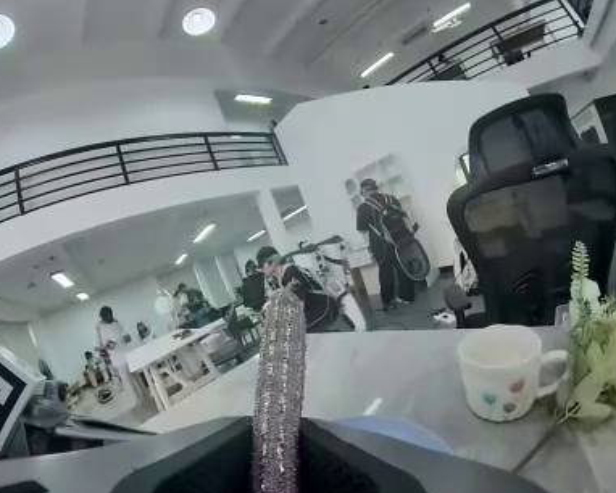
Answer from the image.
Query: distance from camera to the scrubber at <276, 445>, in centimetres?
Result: 7.6 centimetres
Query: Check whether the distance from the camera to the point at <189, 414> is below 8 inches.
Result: no
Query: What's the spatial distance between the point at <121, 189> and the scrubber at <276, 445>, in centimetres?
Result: 402.7 centimetres
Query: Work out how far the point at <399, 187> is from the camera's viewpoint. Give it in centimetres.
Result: 357.1 centimetres
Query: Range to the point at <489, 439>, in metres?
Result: 0.197 metres
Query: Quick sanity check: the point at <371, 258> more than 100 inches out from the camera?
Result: yes
